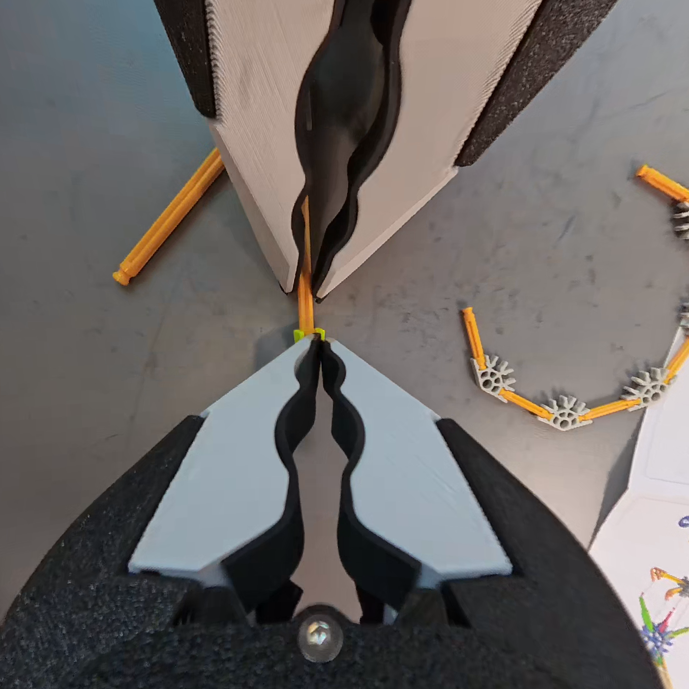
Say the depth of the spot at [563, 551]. 6.7 cm or so.
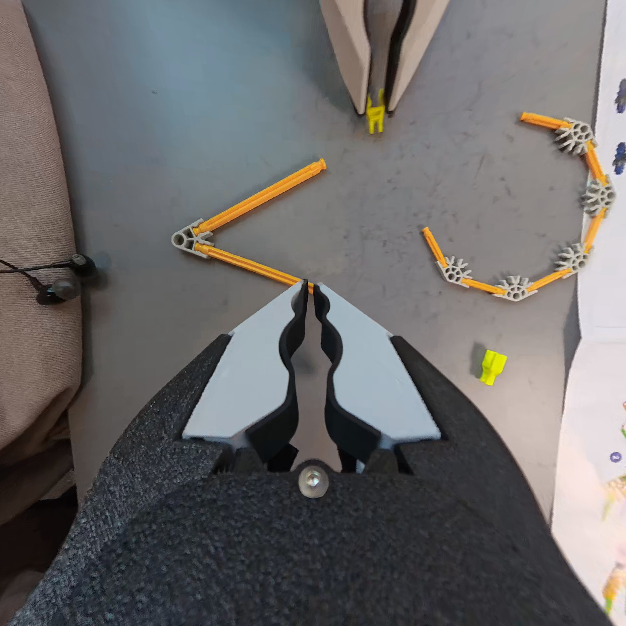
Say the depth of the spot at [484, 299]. 15.5 cm or so.
